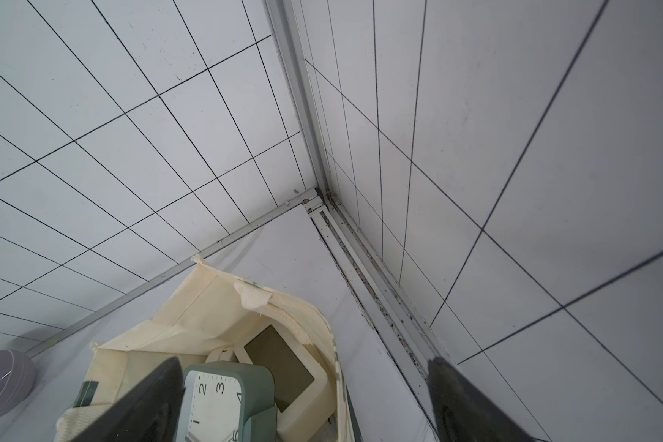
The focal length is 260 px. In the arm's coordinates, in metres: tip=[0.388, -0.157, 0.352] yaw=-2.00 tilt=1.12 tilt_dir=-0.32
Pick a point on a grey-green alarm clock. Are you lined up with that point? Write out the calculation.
Grey-green alarm clock: pixel (228, 419)
Going straight down, the gripper lands at: (339, 397)
Error right in the image ≈ -0.112 m
Error up in the image ≈ -0.010 m
Image right, in the arm's axes = (cos(yaw), sin(yaw)) = (cos(-2.00), sin(-2.00)) = (-0.416, -0.909)
Image up, in the arm's axes = (-sin(yaw), cos(yaw)) = (0.909, -0.416)
Move = error right × image right + error up × image up = -0.112 × (-0.416, -0.909) + (-0.010) × (0.909, -0.416) = (0.038, 0.106) m
New position = tip + move = (0.388, -0.157) + (0.038, 0.106) = (0.426, -0.051) m
Distance to move = √(0.038² + 0.106²) = 0.113 m
Lined up (within 0.02 m)? 0.113 ≥ 0.02, so no
